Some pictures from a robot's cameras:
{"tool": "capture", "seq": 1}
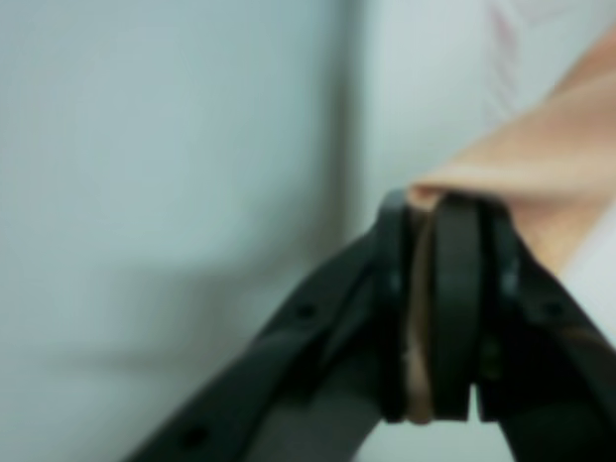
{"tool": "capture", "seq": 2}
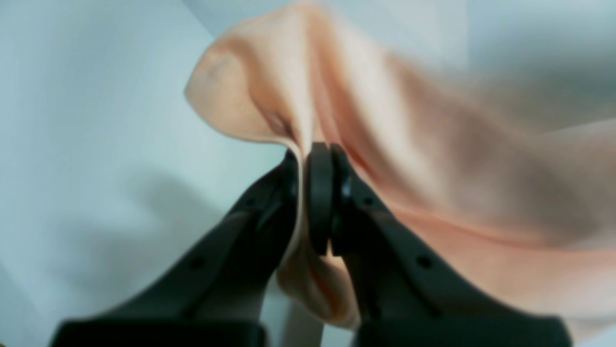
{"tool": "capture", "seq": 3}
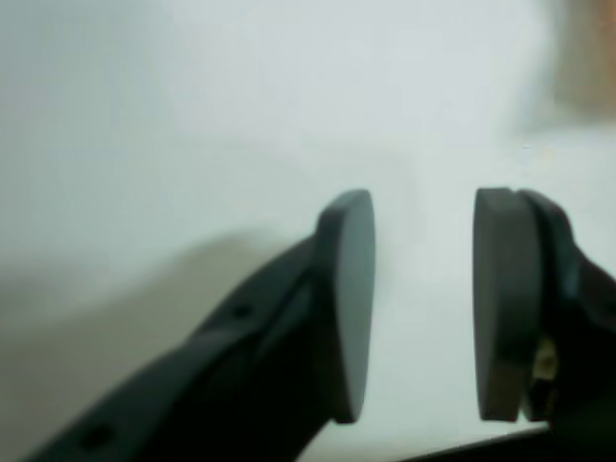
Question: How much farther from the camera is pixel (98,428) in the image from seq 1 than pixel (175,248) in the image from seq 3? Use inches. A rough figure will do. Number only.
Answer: 9

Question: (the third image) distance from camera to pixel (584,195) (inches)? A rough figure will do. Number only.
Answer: 6

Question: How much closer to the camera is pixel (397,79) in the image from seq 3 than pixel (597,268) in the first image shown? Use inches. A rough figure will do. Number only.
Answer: 5

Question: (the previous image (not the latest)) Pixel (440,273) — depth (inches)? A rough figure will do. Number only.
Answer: 2

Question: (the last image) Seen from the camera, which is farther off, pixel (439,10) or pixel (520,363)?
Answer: pixel (439,10)

